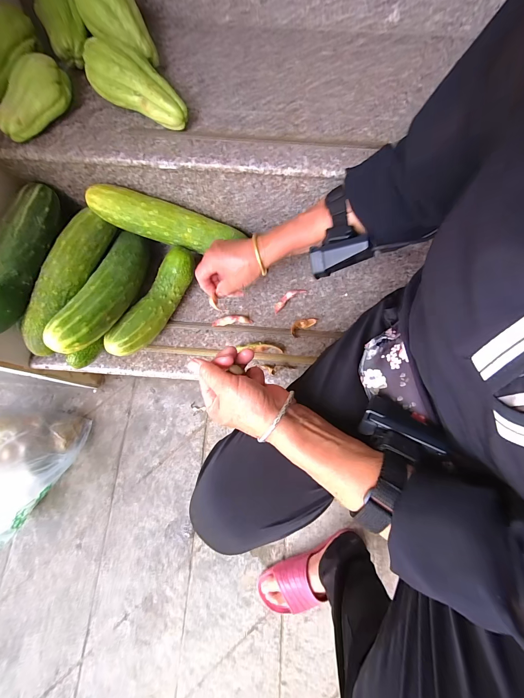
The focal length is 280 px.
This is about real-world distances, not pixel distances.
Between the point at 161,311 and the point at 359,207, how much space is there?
328mm

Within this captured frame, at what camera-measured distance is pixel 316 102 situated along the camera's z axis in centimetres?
40.0

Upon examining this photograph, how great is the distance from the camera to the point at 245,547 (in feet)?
0.991

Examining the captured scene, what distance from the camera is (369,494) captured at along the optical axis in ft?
0.772

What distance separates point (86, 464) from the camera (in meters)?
0.659

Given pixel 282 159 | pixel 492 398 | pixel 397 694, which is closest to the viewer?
pixel 492 398

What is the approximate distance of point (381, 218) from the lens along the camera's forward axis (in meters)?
0.324

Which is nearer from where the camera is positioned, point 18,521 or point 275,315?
point 275,315

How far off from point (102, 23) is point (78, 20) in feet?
0.189

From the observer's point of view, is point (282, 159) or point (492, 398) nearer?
point (492, 398)

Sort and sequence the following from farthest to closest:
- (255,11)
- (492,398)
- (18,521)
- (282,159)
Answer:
(18,521), (255,11), (282,159), (492,398)

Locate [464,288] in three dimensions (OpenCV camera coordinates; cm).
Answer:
(12.5, -3.8, 17.4)

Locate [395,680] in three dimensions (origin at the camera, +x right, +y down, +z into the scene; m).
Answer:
(0.124, 0.309, 0.262)

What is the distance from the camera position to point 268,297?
0.520 meters

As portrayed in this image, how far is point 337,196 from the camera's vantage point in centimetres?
34.6

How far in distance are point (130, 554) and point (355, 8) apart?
42.03 inches

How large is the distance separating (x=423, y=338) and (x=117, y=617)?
0.793 metres

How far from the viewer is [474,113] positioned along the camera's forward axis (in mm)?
186

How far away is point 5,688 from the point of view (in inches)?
21.69

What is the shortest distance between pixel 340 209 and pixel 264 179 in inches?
5.33

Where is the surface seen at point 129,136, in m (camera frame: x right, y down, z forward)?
(-0.179, -0.288, 0.381)

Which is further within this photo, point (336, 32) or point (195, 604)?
point (195, 604)

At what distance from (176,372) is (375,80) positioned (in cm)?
54.4
